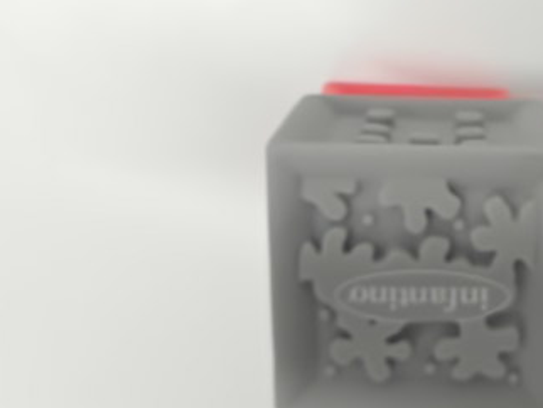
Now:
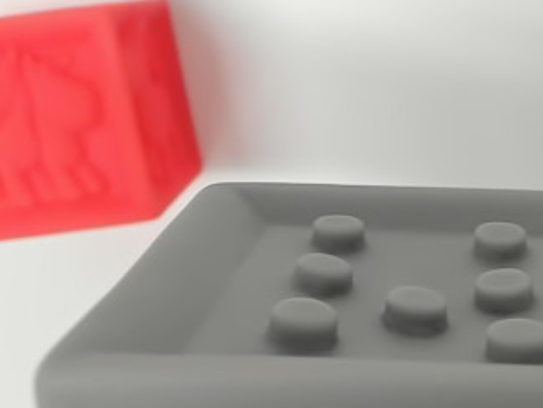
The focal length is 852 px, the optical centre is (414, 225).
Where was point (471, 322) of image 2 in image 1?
moved
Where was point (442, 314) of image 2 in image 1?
moved
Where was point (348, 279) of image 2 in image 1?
moved
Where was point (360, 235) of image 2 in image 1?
moved
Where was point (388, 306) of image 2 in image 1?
moved
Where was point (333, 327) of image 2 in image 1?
moved
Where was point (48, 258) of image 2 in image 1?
hidden
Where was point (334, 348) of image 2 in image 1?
moved
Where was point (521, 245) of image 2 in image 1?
moved
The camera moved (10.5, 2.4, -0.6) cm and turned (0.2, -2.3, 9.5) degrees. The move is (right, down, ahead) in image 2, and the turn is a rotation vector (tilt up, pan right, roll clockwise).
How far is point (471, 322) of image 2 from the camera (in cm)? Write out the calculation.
Match in image 1: it moved, so can't triangulate
Depth ≈ 8.2 cm
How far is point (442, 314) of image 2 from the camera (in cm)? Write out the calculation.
Match in image 1: it moved, so can't triangulate
Depth ≈ 8.0 cm
